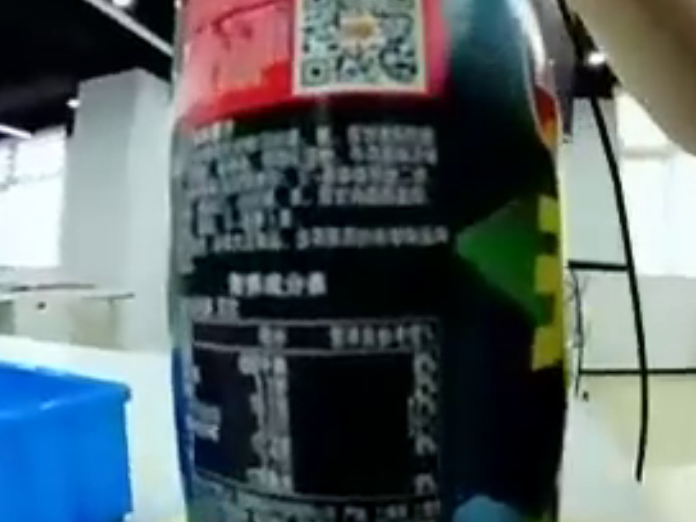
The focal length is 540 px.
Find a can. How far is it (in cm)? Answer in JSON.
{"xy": [367, 254], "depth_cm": 6.1}
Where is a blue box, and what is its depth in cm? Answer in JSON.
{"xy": [8, 482], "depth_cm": 17.3}
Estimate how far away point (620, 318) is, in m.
3.994
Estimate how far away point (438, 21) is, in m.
0.063
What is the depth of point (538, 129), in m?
0.071
